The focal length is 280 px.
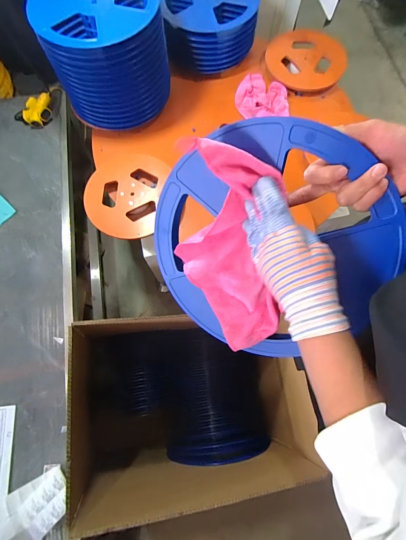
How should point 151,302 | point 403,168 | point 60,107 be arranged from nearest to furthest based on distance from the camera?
point 403,168, point 60,107, point 151,302

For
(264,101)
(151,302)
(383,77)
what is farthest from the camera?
(383,77)

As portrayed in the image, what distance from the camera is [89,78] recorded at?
0.720 m

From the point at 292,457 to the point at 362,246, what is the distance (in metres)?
0.672

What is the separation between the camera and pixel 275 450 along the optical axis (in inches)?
31.61

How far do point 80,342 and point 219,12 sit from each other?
1.097 m

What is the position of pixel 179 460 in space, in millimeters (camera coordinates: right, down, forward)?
(-67, 534, 773)

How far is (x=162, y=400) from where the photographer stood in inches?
31.08

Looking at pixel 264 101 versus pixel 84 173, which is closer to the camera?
pixel 264 101

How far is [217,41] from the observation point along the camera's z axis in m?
0.865

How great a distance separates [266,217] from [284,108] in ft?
2.682

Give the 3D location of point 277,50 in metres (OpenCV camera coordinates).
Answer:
(0.260, -0.767, 0.962)

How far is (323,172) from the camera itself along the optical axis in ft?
0.985

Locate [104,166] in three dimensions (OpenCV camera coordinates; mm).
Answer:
(-291, -307, 818)

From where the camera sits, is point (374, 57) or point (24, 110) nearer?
point (24, 110)

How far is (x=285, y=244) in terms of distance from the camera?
0.959 feet

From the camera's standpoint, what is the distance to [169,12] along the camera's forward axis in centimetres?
84.9

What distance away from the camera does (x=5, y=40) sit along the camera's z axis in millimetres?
1467

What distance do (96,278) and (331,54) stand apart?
1238 millimetres

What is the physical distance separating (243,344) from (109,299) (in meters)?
0.947

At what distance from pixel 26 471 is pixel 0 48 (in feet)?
6.537

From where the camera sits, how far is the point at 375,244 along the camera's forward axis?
318mm
